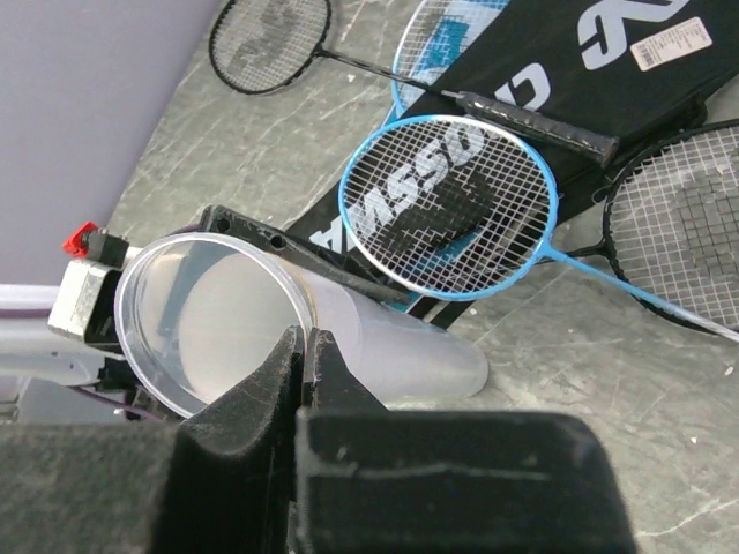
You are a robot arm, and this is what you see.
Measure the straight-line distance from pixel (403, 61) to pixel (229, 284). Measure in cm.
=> 53.9 centimetres or so.
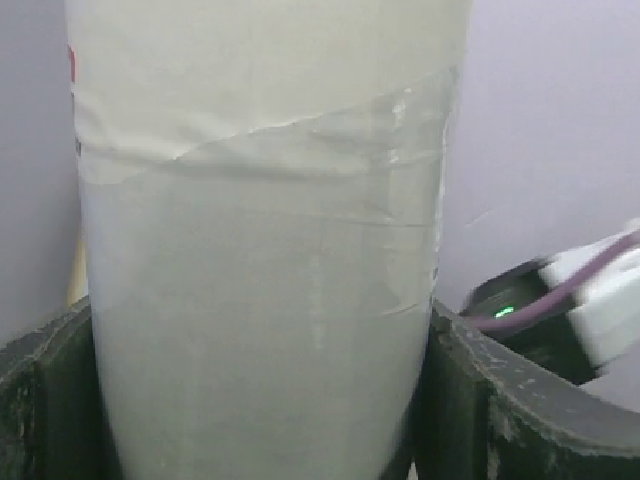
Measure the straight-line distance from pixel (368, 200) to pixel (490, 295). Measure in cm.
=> 35.2 centimetres or so.
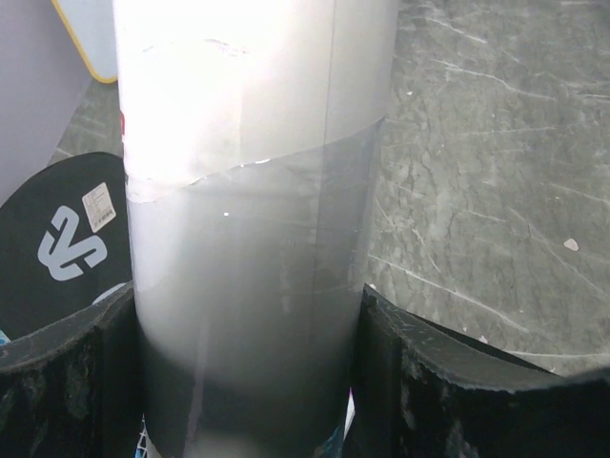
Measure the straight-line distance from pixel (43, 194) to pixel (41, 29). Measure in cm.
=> 25.1 centimetres or so.
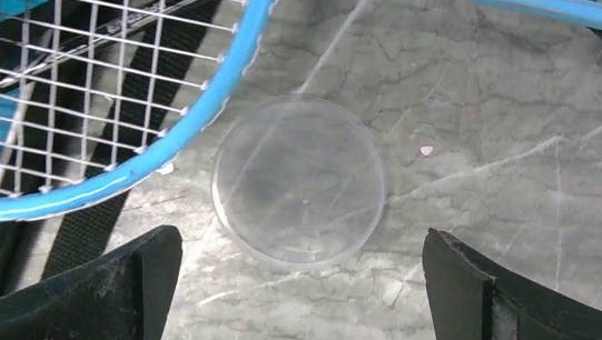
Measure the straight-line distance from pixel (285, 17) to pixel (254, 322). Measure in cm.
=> 11.9 centimetres or so.
